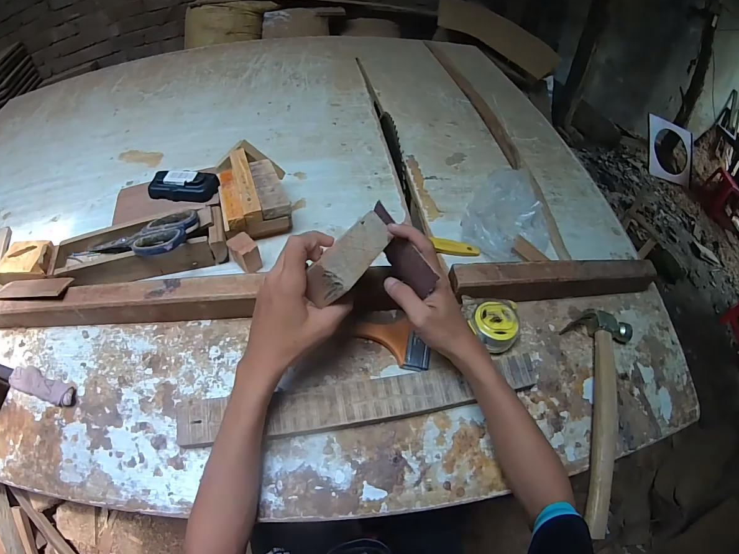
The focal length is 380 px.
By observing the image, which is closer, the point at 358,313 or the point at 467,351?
the point at 467,351

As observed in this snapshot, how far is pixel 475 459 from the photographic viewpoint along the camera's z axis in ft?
1.23

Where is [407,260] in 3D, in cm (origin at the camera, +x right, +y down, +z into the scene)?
(3.7, -1.7, 37.4)

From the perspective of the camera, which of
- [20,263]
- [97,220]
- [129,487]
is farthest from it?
[97,220]

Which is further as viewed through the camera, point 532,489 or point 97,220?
point 97,220

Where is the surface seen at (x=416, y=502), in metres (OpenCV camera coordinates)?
(0.057, 0.227, 0.341)

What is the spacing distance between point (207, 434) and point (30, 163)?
820 millimetres

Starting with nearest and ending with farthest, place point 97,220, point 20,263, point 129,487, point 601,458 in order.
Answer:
point 129,487
point 601,458
point 20,263
point 97,220

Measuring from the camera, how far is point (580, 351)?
47.1 centimetres

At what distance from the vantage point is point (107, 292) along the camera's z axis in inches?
15.33

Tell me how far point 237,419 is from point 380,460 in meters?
0.16

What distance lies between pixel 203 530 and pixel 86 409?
227 mm

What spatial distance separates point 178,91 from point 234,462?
0.89m

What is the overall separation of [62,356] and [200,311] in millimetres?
224

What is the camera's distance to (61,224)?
20.14 inches

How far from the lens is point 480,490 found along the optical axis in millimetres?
353

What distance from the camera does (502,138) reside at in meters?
0.75

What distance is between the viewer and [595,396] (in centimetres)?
41.9

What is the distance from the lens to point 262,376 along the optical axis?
31.5 centimetres

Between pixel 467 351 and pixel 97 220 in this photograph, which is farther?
pixel 97 220

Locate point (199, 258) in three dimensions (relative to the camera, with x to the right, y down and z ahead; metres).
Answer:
(-0.224, -0.027, 0.472)

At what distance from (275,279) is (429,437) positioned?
0.772 ft

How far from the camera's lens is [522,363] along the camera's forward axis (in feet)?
1.40
